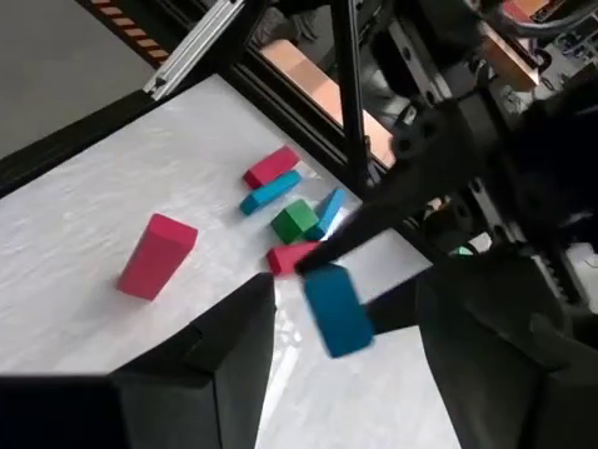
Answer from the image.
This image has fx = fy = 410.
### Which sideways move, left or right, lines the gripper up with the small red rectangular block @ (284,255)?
left

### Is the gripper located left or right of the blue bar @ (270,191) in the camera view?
right

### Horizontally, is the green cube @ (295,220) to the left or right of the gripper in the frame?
left

